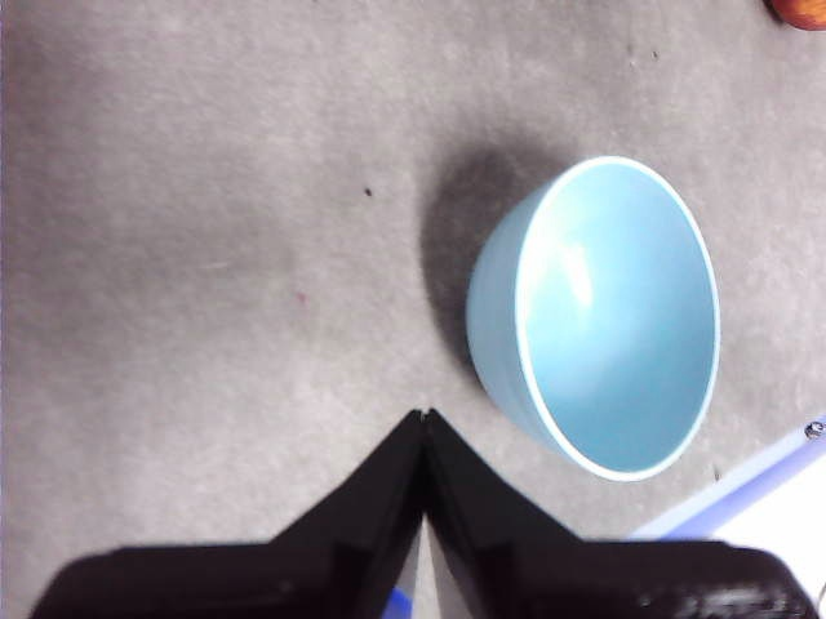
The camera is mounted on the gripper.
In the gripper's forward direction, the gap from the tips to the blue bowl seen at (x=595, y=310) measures 16.1 cm.
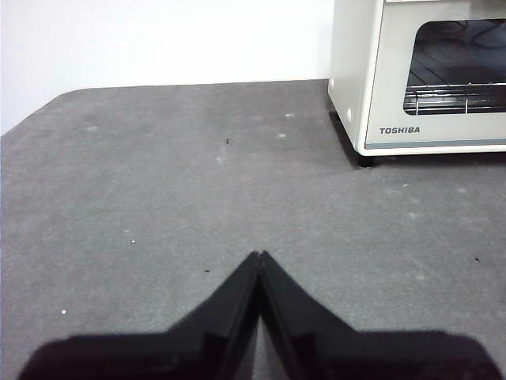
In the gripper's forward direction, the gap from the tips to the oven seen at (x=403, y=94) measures 26.6 cm.
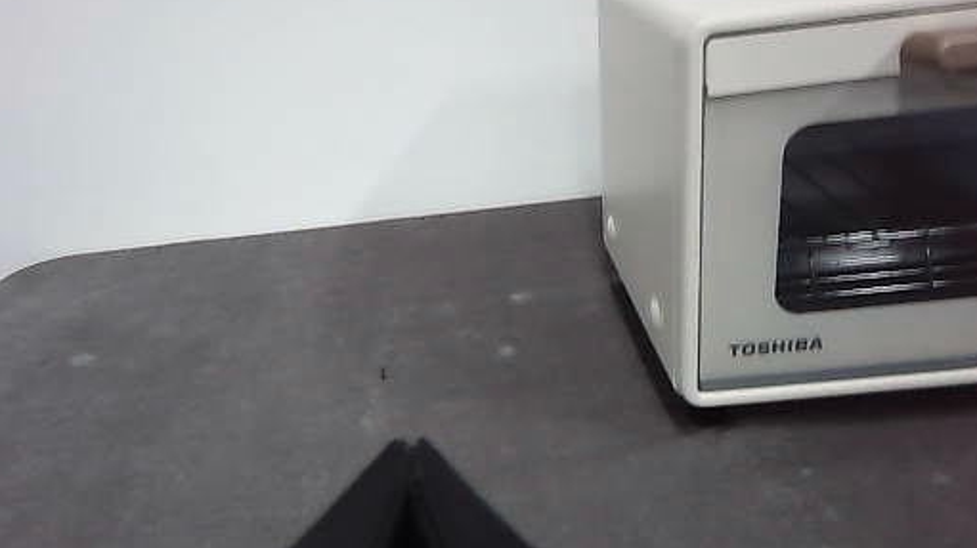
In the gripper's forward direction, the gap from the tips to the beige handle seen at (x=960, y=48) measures 22.5 cm.
